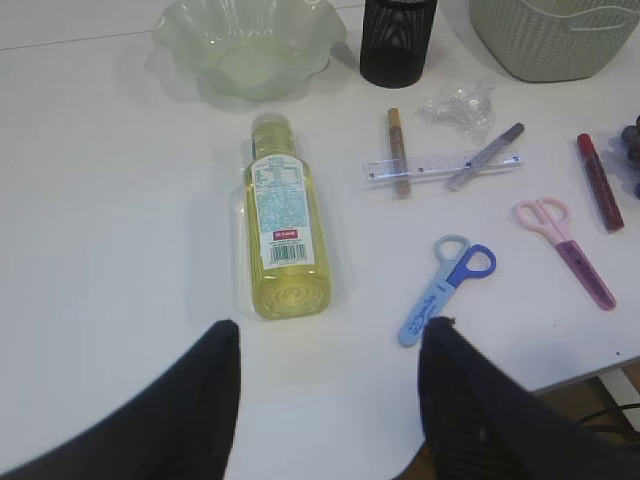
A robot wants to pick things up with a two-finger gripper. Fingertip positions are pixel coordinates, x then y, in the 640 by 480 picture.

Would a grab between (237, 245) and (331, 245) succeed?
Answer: Yes

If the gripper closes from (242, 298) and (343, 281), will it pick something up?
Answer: No

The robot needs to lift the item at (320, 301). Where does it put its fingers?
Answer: [[234, 237], [332, 228]]

